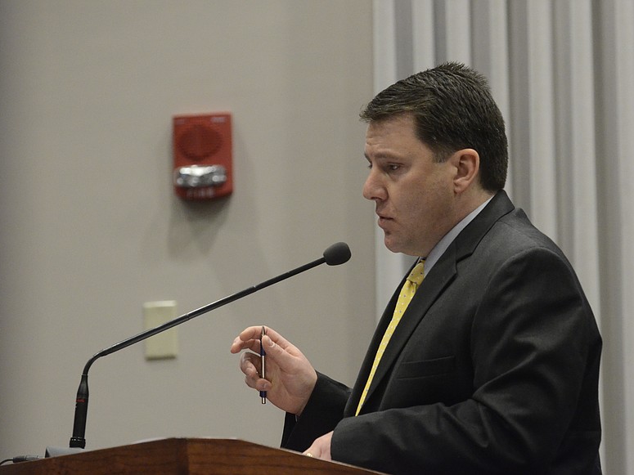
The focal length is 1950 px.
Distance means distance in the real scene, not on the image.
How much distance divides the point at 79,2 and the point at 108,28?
0.17 m

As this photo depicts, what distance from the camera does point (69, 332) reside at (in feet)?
23.4

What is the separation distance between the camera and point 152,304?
7056 mm

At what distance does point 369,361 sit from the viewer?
4.59m

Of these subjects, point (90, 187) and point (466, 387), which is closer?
point (466, 387)

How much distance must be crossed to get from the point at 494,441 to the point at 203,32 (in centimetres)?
393

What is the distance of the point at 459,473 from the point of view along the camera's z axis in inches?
141

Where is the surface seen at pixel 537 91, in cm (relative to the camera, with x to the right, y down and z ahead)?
(74, -49, 650)

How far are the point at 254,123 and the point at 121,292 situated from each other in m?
0.78

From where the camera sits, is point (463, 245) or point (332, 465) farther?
point (463, 245)

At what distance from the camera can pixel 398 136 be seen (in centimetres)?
444

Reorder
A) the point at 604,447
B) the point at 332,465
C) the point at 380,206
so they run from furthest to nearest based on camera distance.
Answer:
the point at 604,447 > the point at 380,206 > the point at 332,465

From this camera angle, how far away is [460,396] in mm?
3863

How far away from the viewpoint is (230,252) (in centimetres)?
705

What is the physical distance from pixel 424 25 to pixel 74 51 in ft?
4.69

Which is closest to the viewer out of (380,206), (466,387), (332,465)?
(332,465)

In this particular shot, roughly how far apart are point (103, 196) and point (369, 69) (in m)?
1.10

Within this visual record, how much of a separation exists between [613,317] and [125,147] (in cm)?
198

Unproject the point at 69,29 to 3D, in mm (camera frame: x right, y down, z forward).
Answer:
(-933, -784, 7357)

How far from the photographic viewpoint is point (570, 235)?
6.43m

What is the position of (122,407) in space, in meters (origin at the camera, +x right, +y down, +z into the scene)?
(-0.70, 0.61, 7.01)

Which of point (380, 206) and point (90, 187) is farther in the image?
point (90, 187)

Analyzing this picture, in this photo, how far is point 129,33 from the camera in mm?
7279
